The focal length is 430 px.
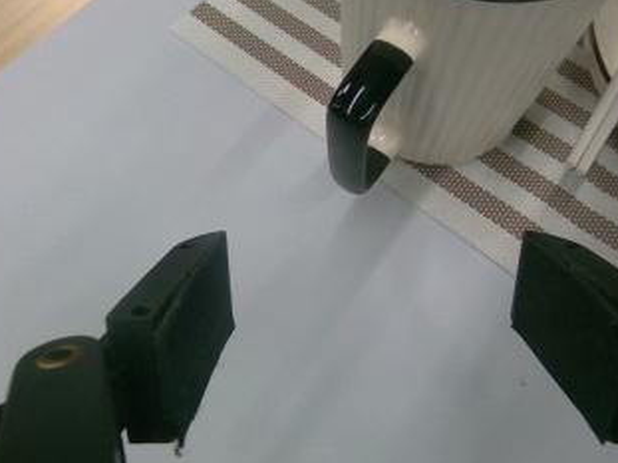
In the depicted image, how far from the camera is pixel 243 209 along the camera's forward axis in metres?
0.195

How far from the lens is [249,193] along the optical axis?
197 millimetres

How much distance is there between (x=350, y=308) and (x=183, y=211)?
86 mm

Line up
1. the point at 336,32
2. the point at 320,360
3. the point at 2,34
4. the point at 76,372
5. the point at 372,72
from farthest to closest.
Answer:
the point at 2,34 > the point at 336,32 > the point at 320,360 > the point at 372,72 > the point at 76,372

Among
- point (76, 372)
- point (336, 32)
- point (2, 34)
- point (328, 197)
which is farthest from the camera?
point (2, 34)

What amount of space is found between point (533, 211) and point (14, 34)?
293 millimetres

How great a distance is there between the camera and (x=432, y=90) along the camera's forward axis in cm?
14.3

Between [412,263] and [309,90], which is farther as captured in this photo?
[309,90]

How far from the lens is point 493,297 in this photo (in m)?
0.176

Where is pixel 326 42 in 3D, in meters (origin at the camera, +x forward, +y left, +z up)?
(0.223, -0.010, 0.098)

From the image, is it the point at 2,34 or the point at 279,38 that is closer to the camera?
the point at 279,38

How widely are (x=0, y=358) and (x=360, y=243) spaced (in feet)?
0.506

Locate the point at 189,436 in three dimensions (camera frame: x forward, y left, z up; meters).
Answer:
(0.165, 0.045, -0.078)

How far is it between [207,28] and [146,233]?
0.382ft

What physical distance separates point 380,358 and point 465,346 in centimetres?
3.5

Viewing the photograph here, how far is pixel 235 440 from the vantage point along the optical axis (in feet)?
0.536

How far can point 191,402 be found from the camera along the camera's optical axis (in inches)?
3.03

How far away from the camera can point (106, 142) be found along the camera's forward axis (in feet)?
0.691

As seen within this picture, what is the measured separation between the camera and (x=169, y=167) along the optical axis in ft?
0.670

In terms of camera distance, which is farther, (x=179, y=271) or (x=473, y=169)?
(x=473, y=169)

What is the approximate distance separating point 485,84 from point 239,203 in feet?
0.368

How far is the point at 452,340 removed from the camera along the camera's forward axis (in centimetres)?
17.1

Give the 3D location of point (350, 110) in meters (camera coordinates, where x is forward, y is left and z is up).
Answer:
(0.116, -0.011, 0.033)
